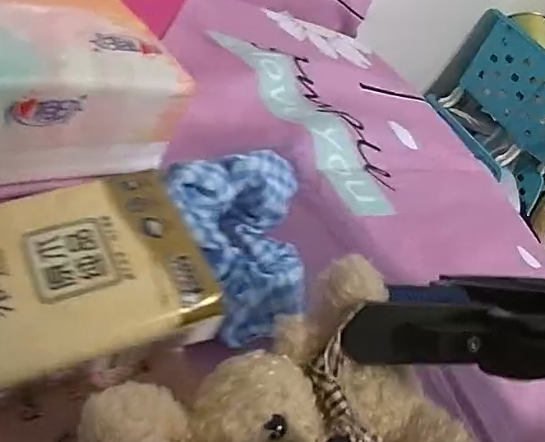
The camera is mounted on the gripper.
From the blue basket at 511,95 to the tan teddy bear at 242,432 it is 874 millimeters.
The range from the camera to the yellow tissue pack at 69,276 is 121 millimeters.
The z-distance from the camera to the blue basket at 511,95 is 816 millimeters.
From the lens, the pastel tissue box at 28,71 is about 147 millimeters away.
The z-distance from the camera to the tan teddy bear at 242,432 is 114 millimeters.
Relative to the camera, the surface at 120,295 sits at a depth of 122 millimeters.
